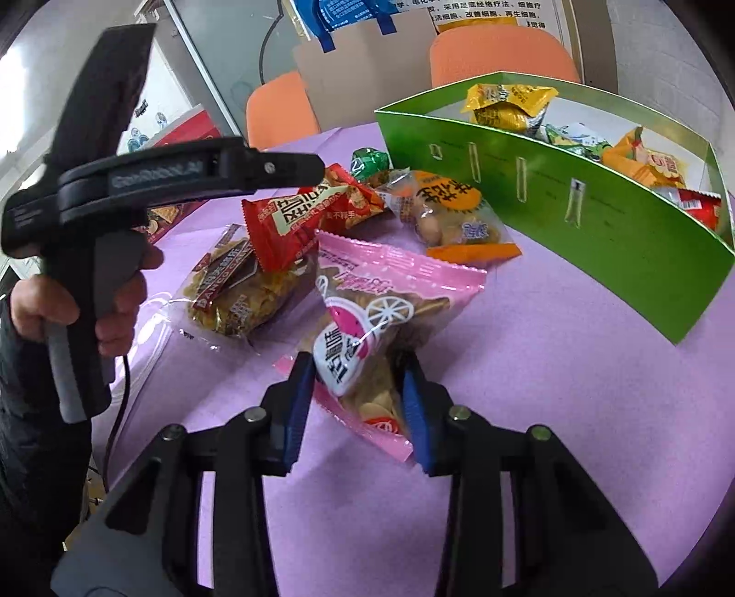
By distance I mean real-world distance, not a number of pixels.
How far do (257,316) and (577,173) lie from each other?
195 millimetres

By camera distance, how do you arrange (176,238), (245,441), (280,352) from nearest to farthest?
(245,441) → (280,352) → (176,238)

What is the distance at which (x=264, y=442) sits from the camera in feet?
0.226

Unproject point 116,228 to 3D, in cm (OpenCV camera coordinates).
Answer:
(-10.9, -2.8, 9.3)

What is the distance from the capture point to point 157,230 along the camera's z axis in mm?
409

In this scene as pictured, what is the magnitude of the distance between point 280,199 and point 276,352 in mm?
108

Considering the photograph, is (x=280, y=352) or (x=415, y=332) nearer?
(x=415, y=332)

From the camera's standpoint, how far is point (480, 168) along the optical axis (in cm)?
15.6

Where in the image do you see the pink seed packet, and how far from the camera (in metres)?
(381, 317), 0.100 metres

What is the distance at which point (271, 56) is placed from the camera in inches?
33.83

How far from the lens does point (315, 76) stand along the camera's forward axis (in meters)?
0.646

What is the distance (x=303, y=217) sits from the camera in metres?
0.177

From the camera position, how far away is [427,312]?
0.326ft

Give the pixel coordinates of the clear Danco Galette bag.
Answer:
(234, 290)

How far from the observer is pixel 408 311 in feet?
0.328

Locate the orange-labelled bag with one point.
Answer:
[449, 216]

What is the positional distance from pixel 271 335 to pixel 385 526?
0.432 feet

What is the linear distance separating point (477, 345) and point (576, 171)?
0.099 metres

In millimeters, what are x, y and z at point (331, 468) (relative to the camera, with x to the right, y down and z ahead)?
(-11, 82, 110)

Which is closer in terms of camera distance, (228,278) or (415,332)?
(415,332)
